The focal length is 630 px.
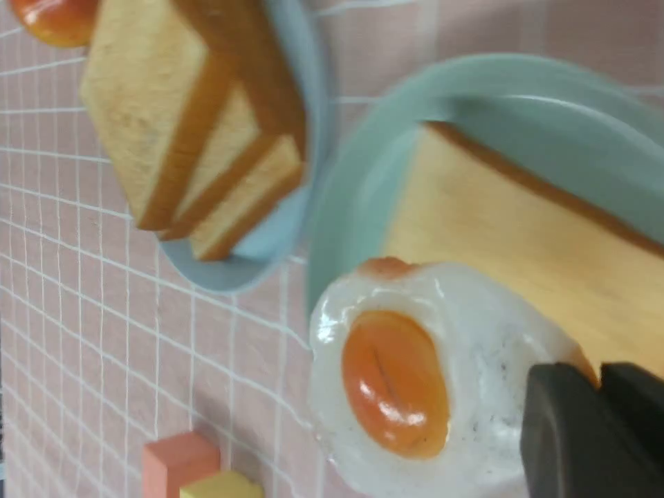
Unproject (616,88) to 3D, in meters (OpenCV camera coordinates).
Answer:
(0.087, -0.049, 0.194)

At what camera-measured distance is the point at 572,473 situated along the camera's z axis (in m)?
0.081

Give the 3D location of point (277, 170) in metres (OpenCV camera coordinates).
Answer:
(-0.025, -0.036, 0.289)

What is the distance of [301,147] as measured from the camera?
28.2cm

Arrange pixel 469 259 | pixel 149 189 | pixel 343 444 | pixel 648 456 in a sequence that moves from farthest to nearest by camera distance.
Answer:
pixel 149 189 → pixel 469 259 → pixel 343 444 → pixel 648 456

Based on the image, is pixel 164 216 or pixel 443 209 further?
pixel 164 216

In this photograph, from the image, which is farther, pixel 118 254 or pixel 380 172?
pixel 118 254

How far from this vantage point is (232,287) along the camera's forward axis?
1.052 ft

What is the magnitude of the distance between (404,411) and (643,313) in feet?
0.258

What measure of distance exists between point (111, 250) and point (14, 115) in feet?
0.840

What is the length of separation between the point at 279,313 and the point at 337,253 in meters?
0.059

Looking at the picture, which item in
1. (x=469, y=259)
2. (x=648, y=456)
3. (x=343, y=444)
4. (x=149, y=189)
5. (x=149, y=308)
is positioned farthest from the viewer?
(x=149, y=308)

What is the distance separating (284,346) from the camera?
306mm

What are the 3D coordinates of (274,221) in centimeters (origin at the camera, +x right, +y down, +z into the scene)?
(-2.8, -1.4, 31.2)

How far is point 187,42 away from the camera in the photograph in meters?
0.287

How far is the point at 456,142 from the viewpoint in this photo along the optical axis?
218 millimetres

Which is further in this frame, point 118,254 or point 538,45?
point 118,254

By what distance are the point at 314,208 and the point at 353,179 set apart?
0.131 ft

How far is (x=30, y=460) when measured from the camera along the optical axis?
73.5 cm

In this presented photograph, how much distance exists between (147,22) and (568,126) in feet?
0.691

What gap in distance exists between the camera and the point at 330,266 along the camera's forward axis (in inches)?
10.58

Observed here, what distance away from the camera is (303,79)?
0.953 ft

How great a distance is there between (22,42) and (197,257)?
37.2 centimetres
